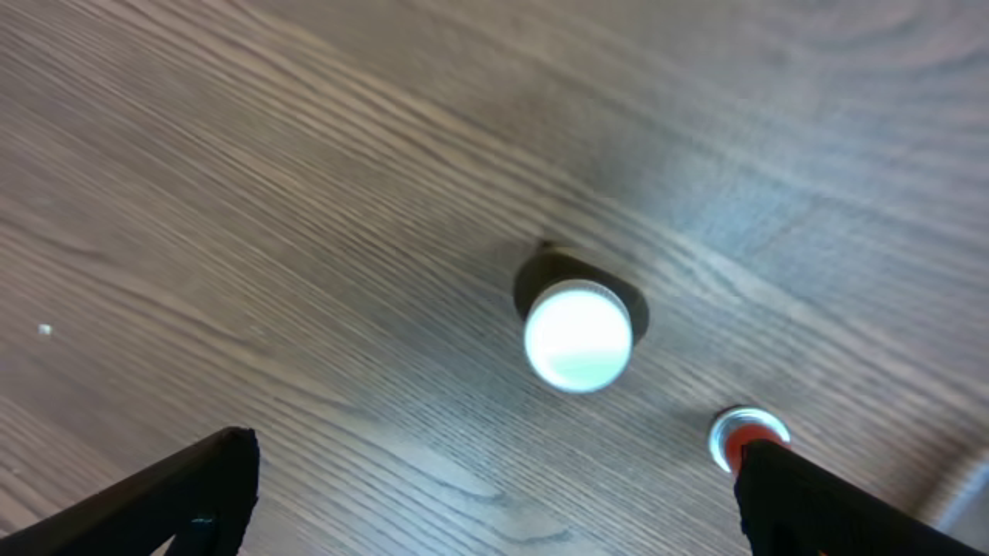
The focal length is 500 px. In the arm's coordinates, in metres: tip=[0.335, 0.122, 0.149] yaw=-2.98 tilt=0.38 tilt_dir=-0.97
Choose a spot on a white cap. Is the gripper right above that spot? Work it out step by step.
White cap: at (578, 325)
Where the gripper would land: (524, 372)
Error right in the image ≈ 0.016 m
Error up in the image ≈ 0.016 m
Image right, in the arm's axes = (cos(yaw), sin(yaw)) = (cos(-2.98), sin(-2.98)) = (-0.987, -0.161)
Image up, in the arm's axes = (-sin(yaw), cos(yaw)) = (0.161, -0.987)
Move = error right × image right + error up × image up = 0.016 × (-0.987, -0.161) + 0.016 × (0.161, -0.987) = (-0.013, -0.018) m
Target = tip + move = (0.335, 0.122) + (-0.013, -0.018) = (0.322, 0.104) m
Length of the move = √((-0.013)² + (-0.018)²) = 0.022 m
Lined up (within 0.02 m)? 0.022 ≥ 0.02, so no
